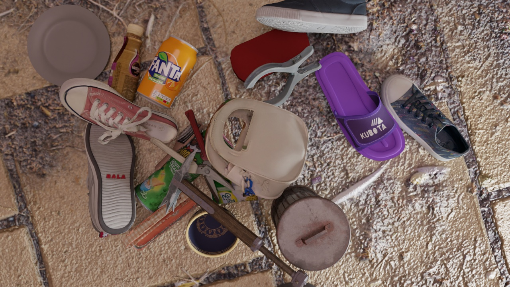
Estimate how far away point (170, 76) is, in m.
0.73
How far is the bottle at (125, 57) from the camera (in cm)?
77.9
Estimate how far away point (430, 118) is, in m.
0.75
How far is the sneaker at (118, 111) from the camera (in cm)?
72.9
